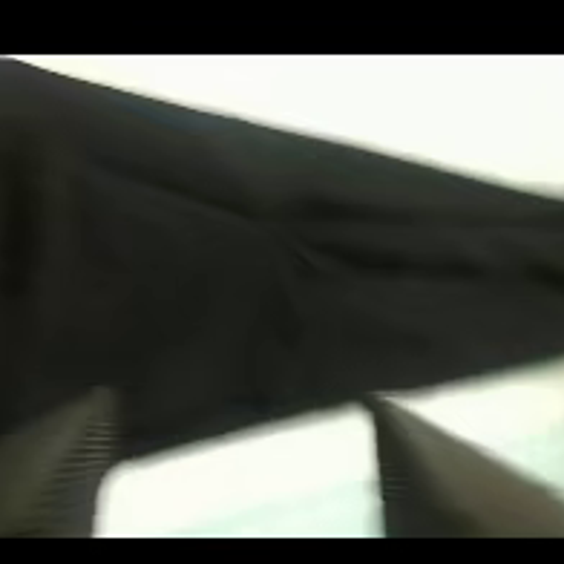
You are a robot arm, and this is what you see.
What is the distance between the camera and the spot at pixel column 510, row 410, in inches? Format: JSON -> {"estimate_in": 22.5}
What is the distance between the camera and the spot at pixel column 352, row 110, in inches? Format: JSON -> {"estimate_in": 18.8}
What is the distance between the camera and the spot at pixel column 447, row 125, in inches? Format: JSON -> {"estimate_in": 21.0}
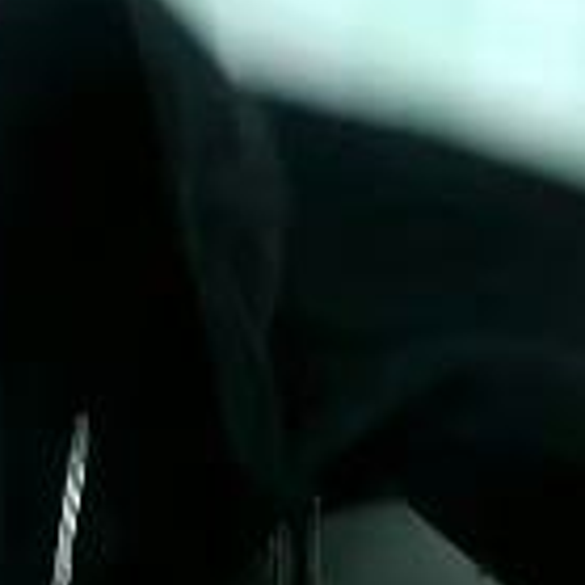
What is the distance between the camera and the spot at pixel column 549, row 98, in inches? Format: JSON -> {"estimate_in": 11.7}
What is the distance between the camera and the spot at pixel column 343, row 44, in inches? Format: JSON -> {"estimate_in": 10.9}
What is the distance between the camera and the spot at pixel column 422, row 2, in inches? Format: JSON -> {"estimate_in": 11.1}
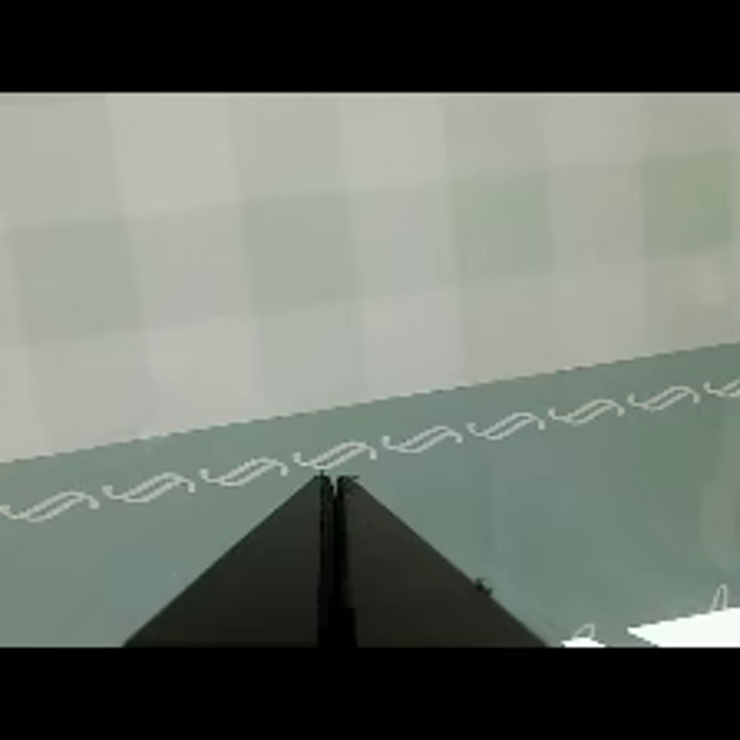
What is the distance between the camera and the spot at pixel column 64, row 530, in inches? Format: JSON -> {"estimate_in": 11.3}
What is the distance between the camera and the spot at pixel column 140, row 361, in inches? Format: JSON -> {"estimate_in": 11.2}
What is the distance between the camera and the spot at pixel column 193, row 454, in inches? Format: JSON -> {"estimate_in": 11.6}
